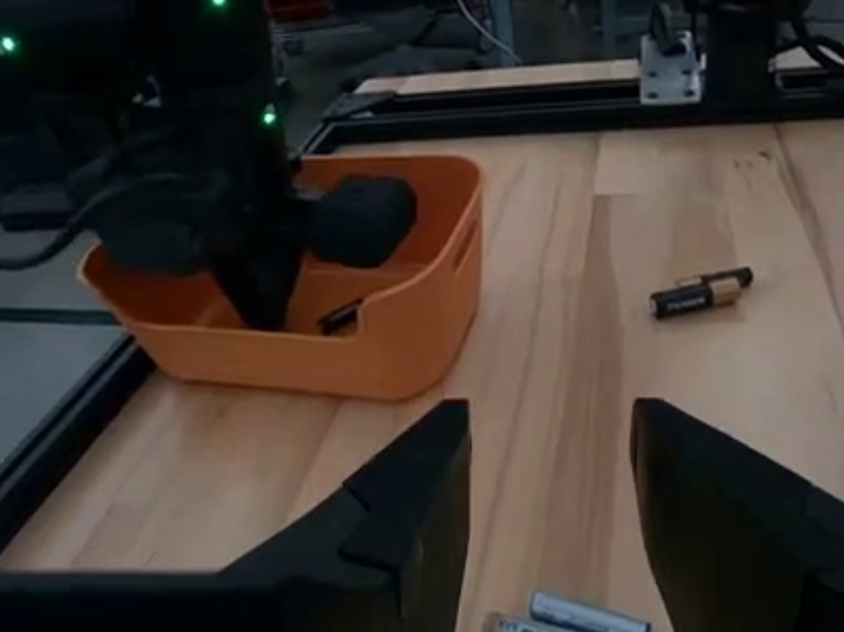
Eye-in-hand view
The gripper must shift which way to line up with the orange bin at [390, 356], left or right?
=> left
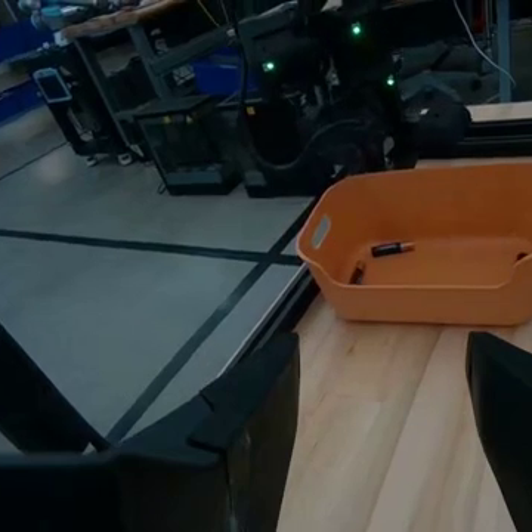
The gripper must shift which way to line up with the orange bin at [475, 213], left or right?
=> right
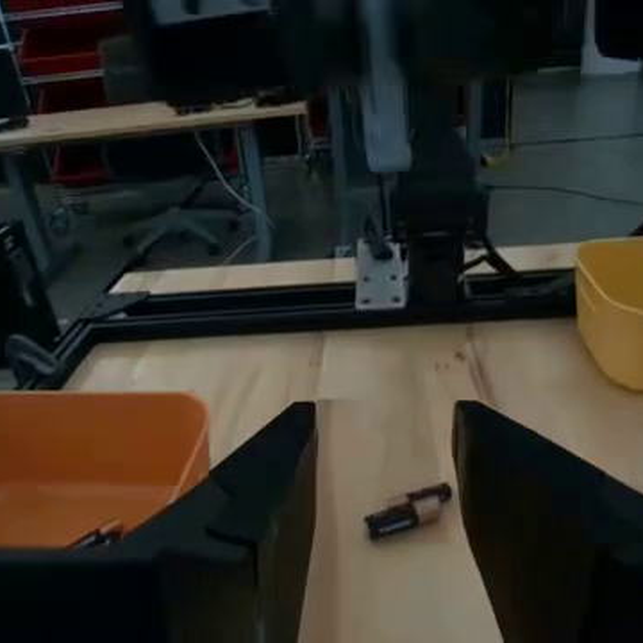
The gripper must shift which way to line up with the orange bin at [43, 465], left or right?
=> left
